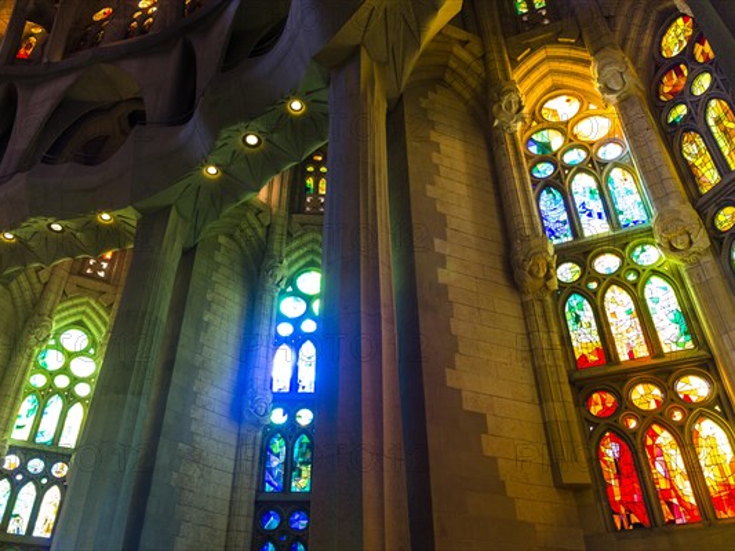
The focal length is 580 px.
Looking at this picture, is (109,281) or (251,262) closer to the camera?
(251,262)

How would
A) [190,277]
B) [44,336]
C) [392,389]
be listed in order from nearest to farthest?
[392,389] < [190,277] < [44,336]

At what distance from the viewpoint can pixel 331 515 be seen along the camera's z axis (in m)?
5.08

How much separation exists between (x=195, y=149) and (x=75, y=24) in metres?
8.75

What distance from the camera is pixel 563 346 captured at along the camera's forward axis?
9769 millimetres

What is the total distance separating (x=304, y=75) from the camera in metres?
8.56

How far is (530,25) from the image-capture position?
12493mm

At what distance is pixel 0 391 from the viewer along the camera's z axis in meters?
13.9

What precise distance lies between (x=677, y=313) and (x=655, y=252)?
117 cm

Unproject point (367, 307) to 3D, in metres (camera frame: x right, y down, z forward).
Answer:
(0.00, 0.34, 6.06)

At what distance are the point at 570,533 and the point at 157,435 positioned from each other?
7060 mm

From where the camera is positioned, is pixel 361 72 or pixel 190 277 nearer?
pixel 361 72

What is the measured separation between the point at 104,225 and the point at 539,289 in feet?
27.3

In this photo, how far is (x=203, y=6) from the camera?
12972 mm

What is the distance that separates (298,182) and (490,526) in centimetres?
1212

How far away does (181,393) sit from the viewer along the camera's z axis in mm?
11252

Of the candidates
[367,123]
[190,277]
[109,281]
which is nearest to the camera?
[367,123]

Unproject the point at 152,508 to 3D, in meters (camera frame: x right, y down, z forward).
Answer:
(-3.58, 3.90, 9.63)

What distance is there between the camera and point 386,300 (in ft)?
20.7

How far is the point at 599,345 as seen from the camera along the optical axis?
970 cm

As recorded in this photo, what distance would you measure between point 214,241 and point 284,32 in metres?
5.88

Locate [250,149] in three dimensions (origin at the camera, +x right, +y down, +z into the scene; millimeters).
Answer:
(-2077, -2236, 10224)

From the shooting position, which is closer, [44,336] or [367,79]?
[367,79]
